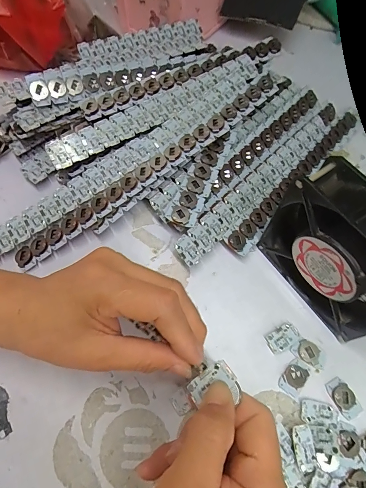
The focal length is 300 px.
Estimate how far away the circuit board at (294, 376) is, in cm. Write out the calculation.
Endpoints: (304, 362), (286, 393)
Physical size ≈ 3.1 cm
Size in pixels = √((304 − 286)² + (393 − 362)²) = 36 px
Distance = focal length × physical size ÷ size in pixels = 300 × 3.1 ÷ 36 = 25.8 cm
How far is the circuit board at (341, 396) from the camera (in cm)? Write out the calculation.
Endpoints: (332, 379), (356, 417)
Physical size ≈ 3.8 cm
Size in pixels = √((356 − 332)² + (417 − 379)²) = 45 px
Distance = focal length × physical size ÷ size in pixels = 300 × 3.8 ÷ 45 = 25.3 cm
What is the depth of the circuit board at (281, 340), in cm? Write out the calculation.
Endpoints: (269, 348), (296, 328)
Physical size ≈ 3.1 cm
Size in pixels = √((296 − 269)² + (348 − 328)²) = 34 px
Distance = focal length × physical size ÷ size in pixels = 300 × 3.1 ÷ 34 = 27.4 cm
